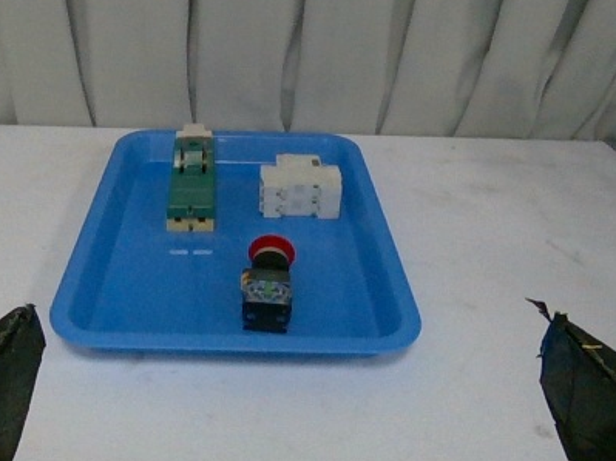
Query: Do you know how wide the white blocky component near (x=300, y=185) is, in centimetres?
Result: 7.5 centimetres
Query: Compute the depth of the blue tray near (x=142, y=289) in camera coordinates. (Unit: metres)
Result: 0.503 metres
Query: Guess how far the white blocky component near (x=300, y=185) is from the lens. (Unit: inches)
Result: 22.7 inches
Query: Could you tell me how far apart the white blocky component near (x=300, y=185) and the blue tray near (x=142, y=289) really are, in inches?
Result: 7.0 inches
